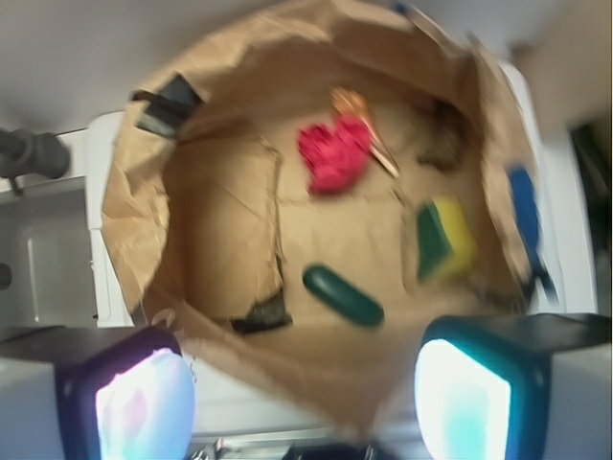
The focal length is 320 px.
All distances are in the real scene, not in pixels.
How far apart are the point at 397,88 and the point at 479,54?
0.372 ft

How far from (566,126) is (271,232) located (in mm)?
262

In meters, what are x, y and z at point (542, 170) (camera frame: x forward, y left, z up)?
(0.275, -0.232, 0.060)

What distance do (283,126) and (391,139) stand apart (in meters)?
0.10

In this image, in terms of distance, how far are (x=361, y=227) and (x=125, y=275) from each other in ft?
0.61

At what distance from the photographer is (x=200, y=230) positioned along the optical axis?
278 millimetres

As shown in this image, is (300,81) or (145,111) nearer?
(145,111)

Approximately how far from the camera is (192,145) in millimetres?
281

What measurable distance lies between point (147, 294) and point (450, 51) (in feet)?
0.67

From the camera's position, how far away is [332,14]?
18.6cm

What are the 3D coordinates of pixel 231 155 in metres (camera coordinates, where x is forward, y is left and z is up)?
(0.278, 0.053, 0.069)

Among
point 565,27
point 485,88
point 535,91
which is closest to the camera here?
point 485,88

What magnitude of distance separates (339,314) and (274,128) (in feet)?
0.56

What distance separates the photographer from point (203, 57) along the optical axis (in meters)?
0.18

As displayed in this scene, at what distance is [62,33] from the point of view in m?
0.20

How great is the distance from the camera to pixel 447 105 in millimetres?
256

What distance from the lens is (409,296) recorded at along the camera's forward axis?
26.5 centimetres

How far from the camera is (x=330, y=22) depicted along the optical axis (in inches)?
7.49

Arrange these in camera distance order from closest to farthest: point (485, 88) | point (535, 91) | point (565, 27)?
point (485, 88), point (565, 27), point (535, 91)

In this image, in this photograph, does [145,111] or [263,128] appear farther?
[263,128]

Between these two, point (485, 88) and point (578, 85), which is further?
point (578, 85)

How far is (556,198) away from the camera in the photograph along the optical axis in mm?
274

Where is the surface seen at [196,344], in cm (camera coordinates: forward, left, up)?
(15.3, 4.6, -5.4)
